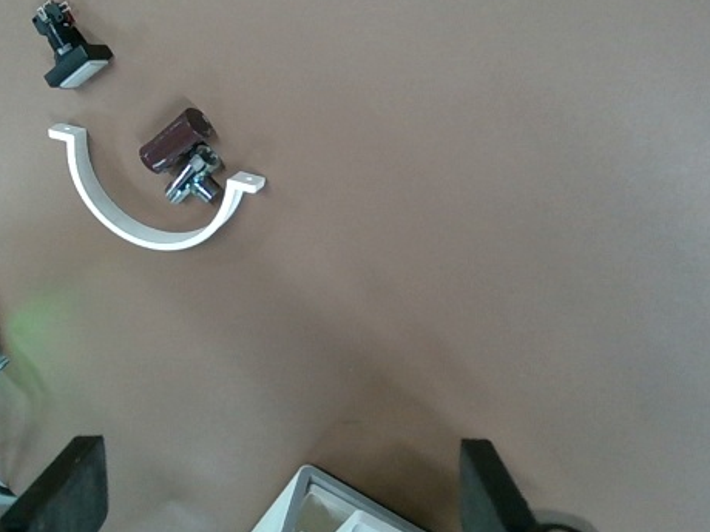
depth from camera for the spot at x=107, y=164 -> 53.6 cm
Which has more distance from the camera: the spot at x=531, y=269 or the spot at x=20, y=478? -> The spot at x=20, y=478
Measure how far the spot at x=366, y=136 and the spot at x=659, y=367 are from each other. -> 32.1 cm
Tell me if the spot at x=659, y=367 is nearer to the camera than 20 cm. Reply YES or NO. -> NO
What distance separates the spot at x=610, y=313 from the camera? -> 51.6 cm
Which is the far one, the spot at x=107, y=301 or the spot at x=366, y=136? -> The spot at x=107, y=301
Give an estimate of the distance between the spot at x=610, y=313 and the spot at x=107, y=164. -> 46.3 cm
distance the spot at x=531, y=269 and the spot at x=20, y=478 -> 70.8 cm
